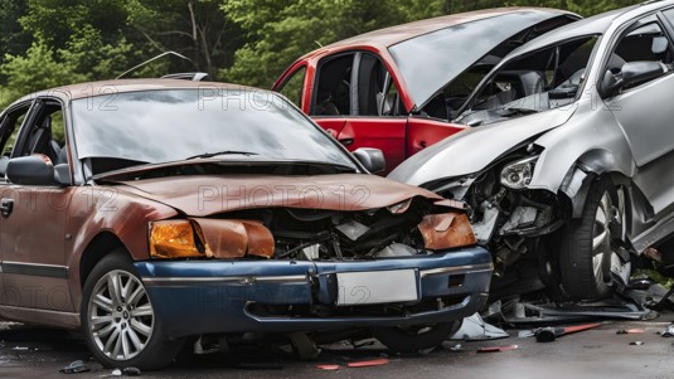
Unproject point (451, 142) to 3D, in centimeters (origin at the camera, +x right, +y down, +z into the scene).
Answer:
(78, -32, 1372)

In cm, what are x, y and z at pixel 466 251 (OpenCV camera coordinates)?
(71, 34, 1112)

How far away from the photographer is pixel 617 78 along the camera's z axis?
45.6 ft

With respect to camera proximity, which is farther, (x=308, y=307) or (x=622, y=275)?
(x=622, y=275)

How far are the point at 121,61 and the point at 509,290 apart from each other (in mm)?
54671

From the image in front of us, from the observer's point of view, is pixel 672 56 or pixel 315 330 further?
pixel 672 56

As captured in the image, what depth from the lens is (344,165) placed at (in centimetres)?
1212

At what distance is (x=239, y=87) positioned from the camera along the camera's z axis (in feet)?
43.2

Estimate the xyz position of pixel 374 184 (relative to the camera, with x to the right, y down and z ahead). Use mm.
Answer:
(209, -28, 11195)

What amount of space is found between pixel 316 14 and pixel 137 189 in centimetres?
4543

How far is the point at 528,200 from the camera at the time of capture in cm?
1303

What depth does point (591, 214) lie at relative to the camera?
12995 mm

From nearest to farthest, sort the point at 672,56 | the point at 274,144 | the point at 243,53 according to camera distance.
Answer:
1. the point at 274,144
2. the point at 672,56
3. the point at 243,53

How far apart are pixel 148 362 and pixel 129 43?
196 ft

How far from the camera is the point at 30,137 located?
42.8 feet

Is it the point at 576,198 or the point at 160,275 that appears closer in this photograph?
the point at 160,275

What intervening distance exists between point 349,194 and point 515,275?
120 inches

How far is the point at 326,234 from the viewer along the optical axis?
10581 mm

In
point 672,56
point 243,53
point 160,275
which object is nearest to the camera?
point 160,275

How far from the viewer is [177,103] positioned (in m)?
12.3

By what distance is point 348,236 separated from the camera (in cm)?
1059

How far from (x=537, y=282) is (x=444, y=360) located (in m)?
2.43

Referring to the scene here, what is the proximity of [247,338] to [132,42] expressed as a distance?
196 ft
